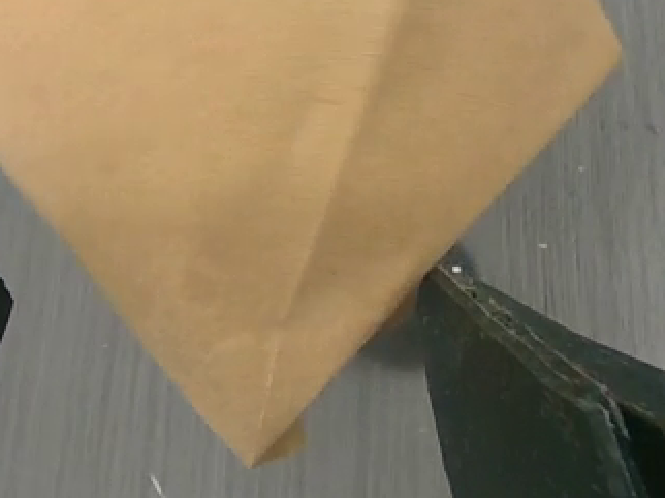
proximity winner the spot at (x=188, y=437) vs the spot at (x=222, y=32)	the spot at (x=222, y=32)
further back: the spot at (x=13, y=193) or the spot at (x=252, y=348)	the spot at (x=13, y=193)
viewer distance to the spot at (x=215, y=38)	11 cm
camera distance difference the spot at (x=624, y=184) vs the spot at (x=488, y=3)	36 cm
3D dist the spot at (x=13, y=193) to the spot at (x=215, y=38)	62 cm
